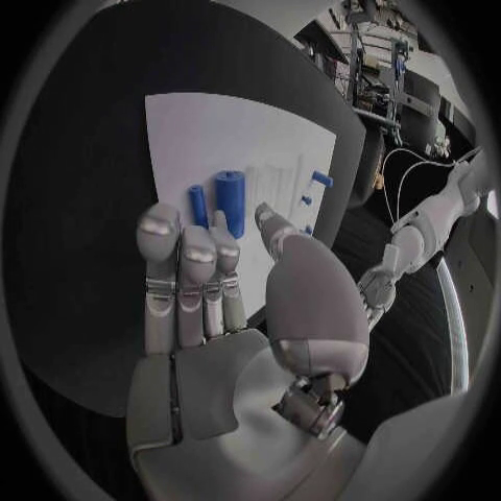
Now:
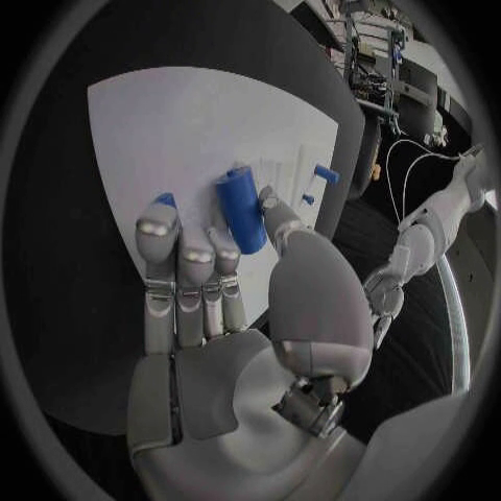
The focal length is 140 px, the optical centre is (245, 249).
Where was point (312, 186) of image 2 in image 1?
[311, 189]
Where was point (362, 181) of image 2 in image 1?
[365, 190]
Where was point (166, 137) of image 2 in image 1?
[197, 143]
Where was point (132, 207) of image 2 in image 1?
[167, 192]
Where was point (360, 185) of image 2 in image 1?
[363, 194]
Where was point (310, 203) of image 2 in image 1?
[308, 204]
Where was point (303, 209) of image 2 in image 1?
[302, 209]
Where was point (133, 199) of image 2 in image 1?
[169, 186]
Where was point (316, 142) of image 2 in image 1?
[314, 151]
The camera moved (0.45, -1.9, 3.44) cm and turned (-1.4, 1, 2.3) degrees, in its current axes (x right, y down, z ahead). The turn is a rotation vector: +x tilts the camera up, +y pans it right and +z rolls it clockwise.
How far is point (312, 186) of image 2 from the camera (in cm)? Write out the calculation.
Same point in image 1: (311, 189)
Lens distortion: too large to triangulate
Depth by eye ≈ 24.0 cm
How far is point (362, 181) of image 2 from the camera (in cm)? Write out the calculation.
Same point in image 1: (365, 190)
Lens distortion: too large to triangulate
Depth by eye ≈ 97.8 cm
